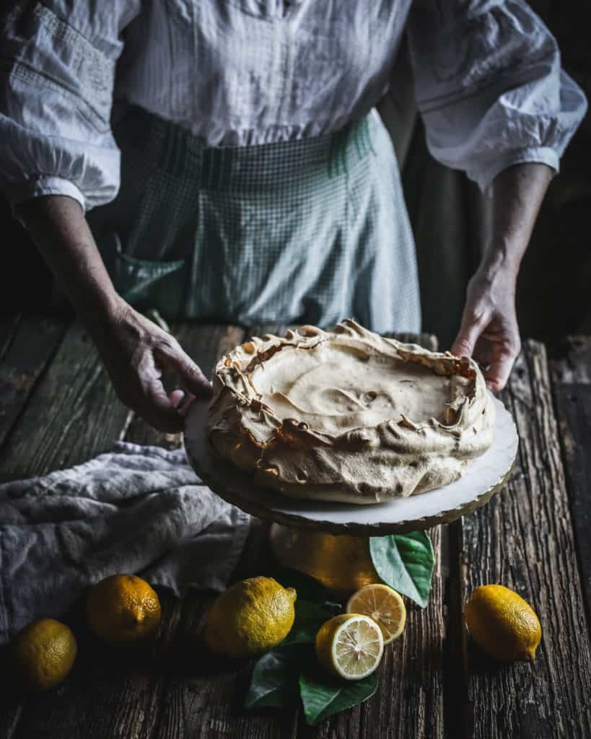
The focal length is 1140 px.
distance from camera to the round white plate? 937 mm
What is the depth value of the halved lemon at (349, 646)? 950 mm
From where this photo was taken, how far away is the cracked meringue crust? 1004 mm
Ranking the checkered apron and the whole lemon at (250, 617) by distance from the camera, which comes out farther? the checkered apron
